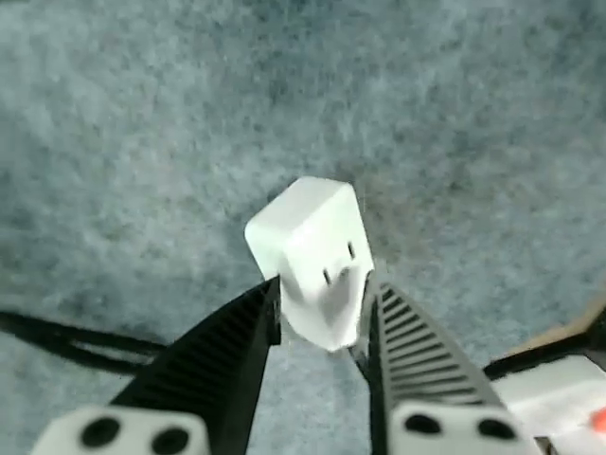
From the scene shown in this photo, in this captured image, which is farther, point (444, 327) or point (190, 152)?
point (444, 327)

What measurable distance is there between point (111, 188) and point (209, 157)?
3.0 centimetres

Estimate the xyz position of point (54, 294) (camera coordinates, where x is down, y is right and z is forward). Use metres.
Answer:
(0.022, -0.082, 0.142)

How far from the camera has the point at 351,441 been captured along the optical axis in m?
0.224

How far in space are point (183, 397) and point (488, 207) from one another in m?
0.112

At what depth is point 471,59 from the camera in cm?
11.4

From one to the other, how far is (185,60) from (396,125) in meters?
0.060

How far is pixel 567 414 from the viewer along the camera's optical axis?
0.662 ft

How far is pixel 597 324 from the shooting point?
194 mm

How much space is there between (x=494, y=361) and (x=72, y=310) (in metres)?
0.179

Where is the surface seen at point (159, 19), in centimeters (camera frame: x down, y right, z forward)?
(-4.8, -3.3, 9.9)

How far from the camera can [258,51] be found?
10.6cm

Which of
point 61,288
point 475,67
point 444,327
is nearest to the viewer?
point 475,67

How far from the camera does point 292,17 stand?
103 mm

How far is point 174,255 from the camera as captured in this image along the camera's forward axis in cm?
13.9

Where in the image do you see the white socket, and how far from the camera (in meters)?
(311, 251), 0.118 meters

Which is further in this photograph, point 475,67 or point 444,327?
point 444,327

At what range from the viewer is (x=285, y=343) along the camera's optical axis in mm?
171
